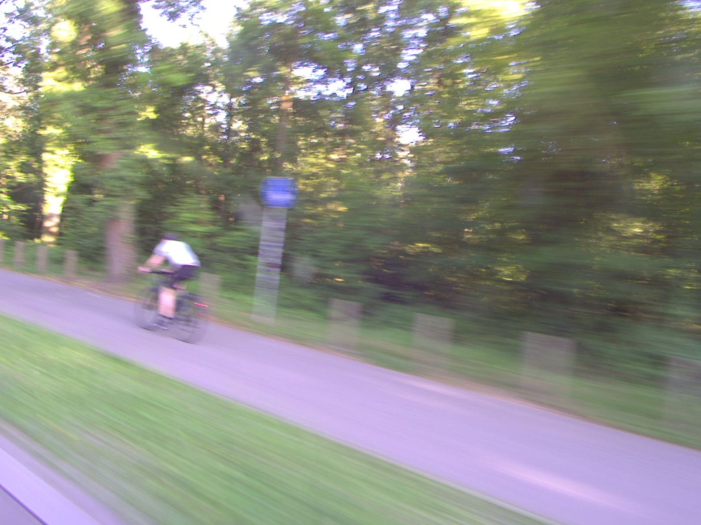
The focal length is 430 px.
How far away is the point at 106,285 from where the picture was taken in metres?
11.5

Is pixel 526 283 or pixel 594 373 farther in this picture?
pixel 526 283

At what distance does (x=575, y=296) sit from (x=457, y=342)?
245 cm

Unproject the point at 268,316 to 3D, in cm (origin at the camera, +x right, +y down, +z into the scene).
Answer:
(-195, 126, 1030)

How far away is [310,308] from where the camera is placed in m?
11.6

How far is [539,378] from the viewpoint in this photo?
5.84 m

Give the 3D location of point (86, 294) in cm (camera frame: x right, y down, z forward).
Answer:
(-638, 76, 1051)

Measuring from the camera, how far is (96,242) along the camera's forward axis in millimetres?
15233

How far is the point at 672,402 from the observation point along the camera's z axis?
579cm

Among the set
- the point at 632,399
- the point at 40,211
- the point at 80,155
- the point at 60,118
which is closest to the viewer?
the point at 632,399

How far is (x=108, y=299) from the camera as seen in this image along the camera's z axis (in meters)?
10.2

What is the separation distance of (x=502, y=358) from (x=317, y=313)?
524 cm

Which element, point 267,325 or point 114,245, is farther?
point 114,245

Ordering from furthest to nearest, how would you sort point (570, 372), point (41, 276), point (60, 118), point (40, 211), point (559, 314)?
1. point (40, 211)
2. point (41, 276)
3. point (60, 118)
4. point (559, 314)
5. point (570, 372)

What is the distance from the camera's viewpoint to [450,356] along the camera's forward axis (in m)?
7.70

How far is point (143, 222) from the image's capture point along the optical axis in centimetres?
2426

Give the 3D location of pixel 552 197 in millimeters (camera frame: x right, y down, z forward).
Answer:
(4138, -1286, 8850)

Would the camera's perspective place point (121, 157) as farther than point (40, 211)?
No

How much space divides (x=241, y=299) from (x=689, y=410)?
31.2 ft

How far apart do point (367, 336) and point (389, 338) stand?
1.86 feet

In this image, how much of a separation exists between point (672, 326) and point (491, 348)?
2.89 metres

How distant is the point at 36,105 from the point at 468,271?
10.5 m

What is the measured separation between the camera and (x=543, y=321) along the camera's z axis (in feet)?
28.1
